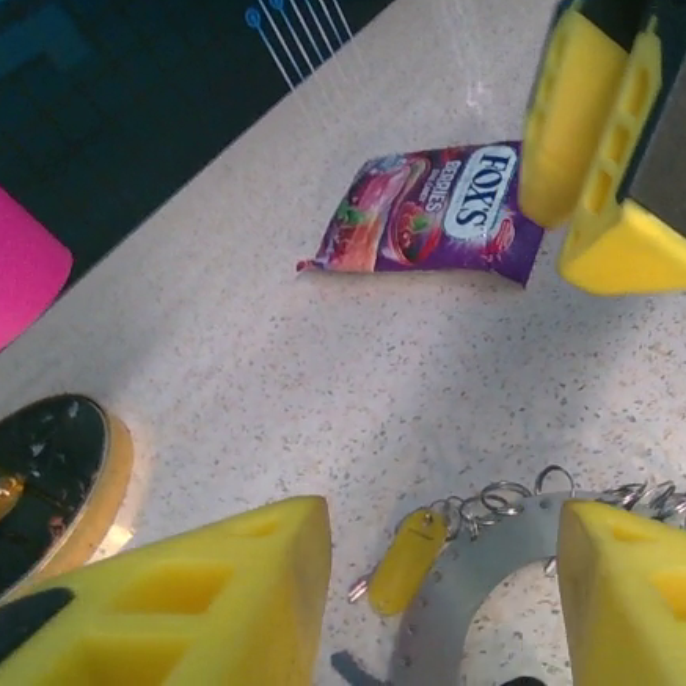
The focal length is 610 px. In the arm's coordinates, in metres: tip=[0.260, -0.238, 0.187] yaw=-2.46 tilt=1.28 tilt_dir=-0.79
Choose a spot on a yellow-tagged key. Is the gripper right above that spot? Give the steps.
Yellow-tagged key: pixel (419, 540)
Going straight down, the gripper lands: below the picture
Gap right in the picture: about -0.070 m
Gap up in the picture: about 0.082 m
Picture right, in the arm's axes = (cos(yaw), sin(yaw)) = (cos(-2.46), sin(-2.46)) = (-0.777, -0.630)
Picture up, in the arm's axes = (-sin(yaw), cos(yaw)) = (0.630, -0.777)
Move = gap right * picture right + gap up * picture up = -0.070 * (-0.777, -0.630) + 0.082 * (0.630, -0.777) = (0.106, -0.020) m
Target = tip + move = (0.260, -0.238) + (0.106, -0.020) = (0.366, -0.258) m
Length of the move = sqrt(0.106^2 + (-0.020)^2) = 0.108 m
Lined up (within 0.02 m)? 0.108 >= 0.02, so no
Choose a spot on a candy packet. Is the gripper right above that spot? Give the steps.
Candy packet: pixel (432, 207)
Going straight down, the gripper lands: below the picture
Gap right in the picture: about -0.056 m
Gap up in the picture: about 0.288 m
Picture right, in the arm's axes = (cos(yaw), sin(yaw)) = (cos(-2.46), sin(-2.46)) = (-0.777, -0.630)
Picture up, in the arm's axes = (-sin(yaw), cos(yaw)) = (0.630, -0.777)
Move = gap right * picture right + gap up * picture up = -0.056 * (-0.777, -0.630) + 0.288 * (0.630, -0.777) = (0.225, -0.188) m
Target = tip + move = (0.260, -0.238) + (0.225, -0.188) = (0.485, -0.426) m
Length of the move = sqrt(0.225^2 + (-0.188)^2) = 0.293 m
Lined up (within 0.02 m)? 0.293 >= 0.02, so no
